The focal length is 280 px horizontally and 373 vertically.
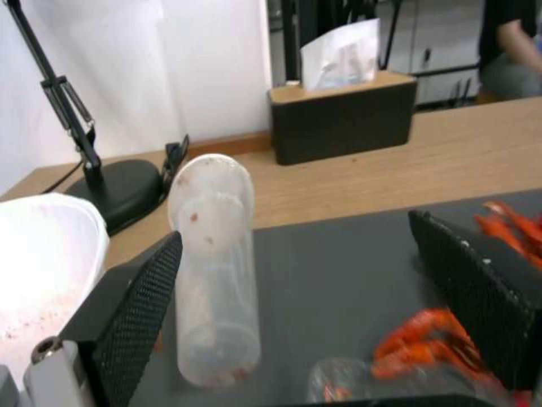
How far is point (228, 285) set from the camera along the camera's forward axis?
0.207 metres

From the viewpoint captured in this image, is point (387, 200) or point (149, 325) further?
point (387, 200)

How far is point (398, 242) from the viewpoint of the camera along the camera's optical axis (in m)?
0.294

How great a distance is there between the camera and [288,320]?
0.244 metres

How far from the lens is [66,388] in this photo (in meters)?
0.061

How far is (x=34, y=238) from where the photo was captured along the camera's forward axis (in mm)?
246

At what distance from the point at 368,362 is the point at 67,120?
1.416 feet

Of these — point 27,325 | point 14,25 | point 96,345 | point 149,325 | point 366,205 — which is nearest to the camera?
point 96,345

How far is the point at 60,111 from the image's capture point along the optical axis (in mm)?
375

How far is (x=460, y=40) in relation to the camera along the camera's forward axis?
91.45 inches

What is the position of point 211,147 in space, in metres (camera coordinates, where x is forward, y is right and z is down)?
(0.505, -0.108, -0.081)

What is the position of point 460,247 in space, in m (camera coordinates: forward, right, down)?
(0.088, 0.062, 0.010)

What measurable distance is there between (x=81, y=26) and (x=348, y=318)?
1.760ft

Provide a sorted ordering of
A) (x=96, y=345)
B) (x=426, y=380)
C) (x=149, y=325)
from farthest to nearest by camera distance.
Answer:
1. (x=426, y=380)
2. (x=149, y=325)
3. (x=96, y=345)

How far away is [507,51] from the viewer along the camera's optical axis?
139.0 centimetres

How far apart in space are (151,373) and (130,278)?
0.170 meters

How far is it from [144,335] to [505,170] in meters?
0.454

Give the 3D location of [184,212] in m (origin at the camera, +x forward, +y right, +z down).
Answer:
(0.235, -0.073, 0.004)

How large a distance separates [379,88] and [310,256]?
0.234 m

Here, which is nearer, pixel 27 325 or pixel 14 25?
pixel 27 325

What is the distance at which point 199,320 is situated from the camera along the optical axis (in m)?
0.198

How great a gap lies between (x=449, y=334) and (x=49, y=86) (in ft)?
1.673

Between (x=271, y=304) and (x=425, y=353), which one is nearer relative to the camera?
(x=425, y=353)
